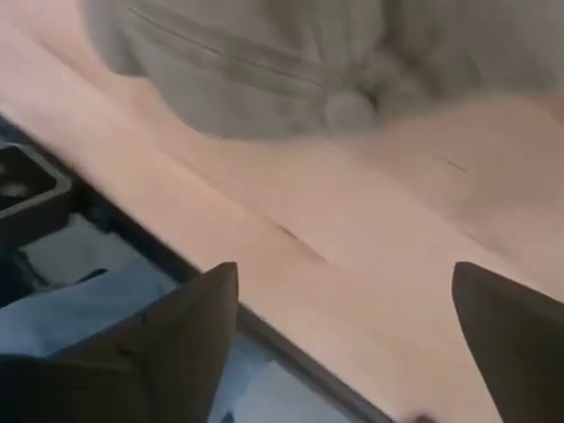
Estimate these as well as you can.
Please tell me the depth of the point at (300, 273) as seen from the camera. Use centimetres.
18.6
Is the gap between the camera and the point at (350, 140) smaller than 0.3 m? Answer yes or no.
Yes.
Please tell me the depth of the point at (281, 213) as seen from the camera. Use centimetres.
17.7
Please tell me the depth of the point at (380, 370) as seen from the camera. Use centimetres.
18.8
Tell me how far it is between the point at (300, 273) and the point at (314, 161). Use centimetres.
5.8
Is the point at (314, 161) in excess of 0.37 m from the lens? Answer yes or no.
No.
